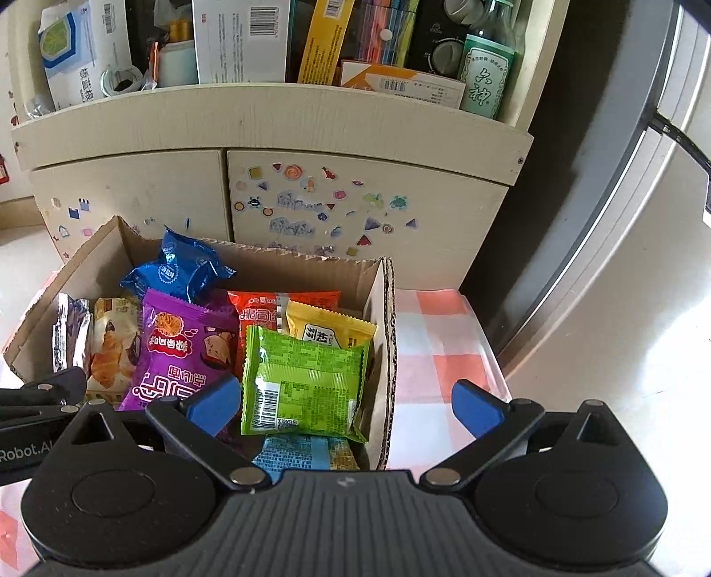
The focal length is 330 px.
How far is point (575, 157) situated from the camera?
266 mm

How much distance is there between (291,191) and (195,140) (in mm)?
100

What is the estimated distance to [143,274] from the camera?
24.8 cm

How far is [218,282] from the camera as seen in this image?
28.7cm

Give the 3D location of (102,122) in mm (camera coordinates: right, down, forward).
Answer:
(-220, -166, 205)

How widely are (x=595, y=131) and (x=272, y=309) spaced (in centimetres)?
35.7

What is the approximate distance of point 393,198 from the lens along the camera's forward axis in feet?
0.960

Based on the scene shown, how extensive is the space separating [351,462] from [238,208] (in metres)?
0.241

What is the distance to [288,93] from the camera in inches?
8.48

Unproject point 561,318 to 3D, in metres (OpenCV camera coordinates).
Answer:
(0.221, 0.014, 0.286)

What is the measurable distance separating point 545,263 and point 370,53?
0.297 metres

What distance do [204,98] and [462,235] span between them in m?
0.277

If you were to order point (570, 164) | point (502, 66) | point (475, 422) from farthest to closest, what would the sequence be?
point (570, 164) > point (502, 66) > point (475, 422)

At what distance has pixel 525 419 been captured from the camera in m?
0.075

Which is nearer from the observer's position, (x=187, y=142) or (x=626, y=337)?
(x=187, y=142)

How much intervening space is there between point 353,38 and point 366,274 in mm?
230

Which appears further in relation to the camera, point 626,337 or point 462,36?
point 626,337

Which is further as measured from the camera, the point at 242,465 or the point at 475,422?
the point at 475,422

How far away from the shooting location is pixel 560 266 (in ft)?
1.013

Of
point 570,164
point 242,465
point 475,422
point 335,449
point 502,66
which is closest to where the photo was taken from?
point 242,465

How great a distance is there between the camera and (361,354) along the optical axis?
219 millimetres

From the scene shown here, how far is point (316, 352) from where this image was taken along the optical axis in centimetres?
21.1

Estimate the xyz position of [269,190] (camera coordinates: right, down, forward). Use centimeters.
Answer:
(-6.8, -10.3, 28.1)
